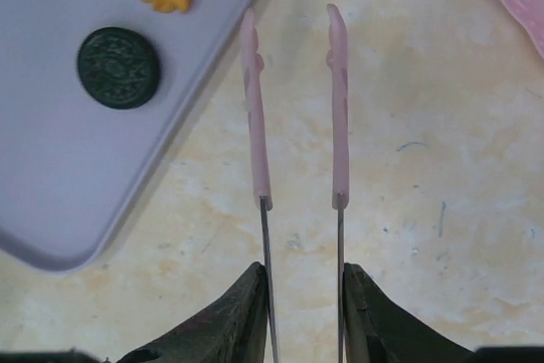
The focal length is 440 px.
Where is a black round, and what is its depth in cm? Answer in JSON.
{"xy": [117, 56], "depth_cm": 24.9}
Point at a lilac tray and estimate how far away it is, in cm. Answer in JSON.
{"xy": [22, 160], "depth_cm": 27.1}
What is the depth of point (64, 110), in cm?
26.6
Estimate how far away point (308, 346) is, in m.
0.31
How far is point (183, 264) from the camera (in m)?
0.29
